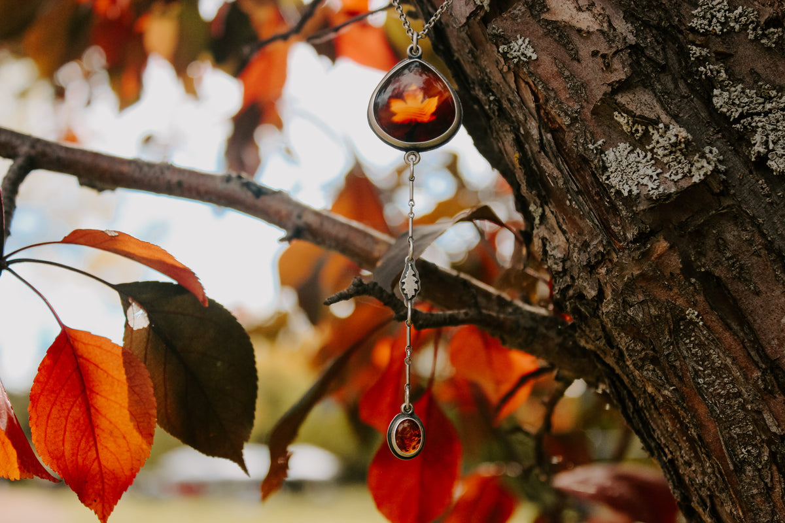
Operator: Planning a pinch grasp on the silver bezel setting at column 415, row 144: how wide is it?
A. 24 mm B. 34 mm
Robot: A
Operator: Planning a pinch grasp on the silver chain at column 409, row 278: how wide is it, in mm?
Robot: 5 mm.
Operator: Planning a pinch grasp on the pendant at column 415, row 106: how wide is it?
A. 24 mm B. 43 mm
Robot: A
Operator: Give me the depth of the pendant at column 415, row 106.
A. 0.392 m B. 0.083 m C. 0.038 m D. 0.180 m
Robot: D
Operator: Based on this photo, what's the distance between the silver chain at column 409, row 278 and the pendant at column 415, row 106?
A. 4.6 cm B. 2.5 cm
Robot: A
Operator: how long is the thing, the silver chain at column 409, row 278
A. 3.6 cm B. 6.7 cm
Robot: B
